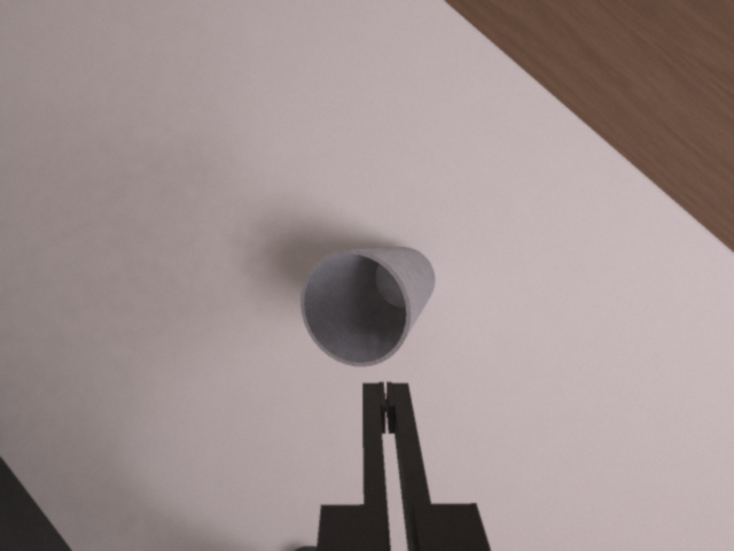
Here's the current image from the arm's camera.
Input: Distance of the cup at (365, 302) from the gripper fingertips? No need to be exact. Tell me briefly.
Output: I'd put it at 0.22 meters.
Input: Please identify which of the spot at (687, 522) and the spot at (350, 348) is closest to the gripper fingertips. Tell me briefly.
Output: The spot at (350, 348) — that one's closer.
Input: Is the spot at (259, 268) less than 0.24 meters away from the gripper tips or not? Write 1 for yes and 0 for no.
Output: 0
